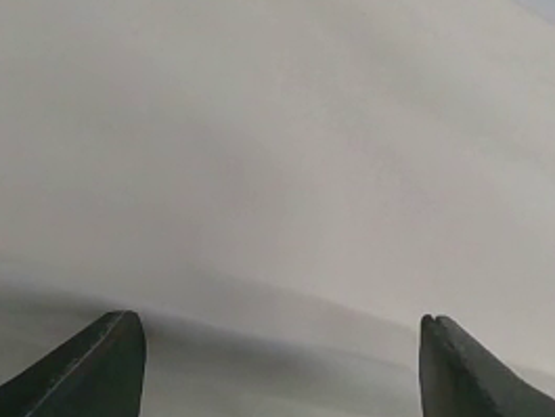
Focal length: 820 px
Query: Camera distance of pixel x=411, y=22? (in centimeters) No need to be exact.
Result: about 21 centimetres
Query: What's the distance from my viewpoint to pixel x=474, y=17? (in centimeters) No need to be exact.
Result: about 22 centimetres
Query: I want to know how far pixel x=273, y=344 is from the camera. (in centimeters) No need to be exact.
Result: about 20 centimetres
